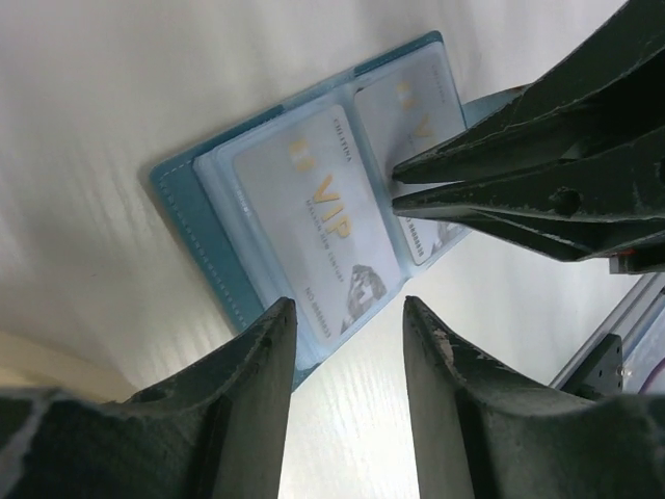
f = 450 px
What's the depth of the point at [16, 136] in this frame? I'd estimate 12.8 centimetres.
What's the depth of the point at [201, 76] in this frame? I'd estimate 15.6 centimetres.
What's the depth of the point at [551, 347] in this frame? I'd estimate 34.1 centimetres.
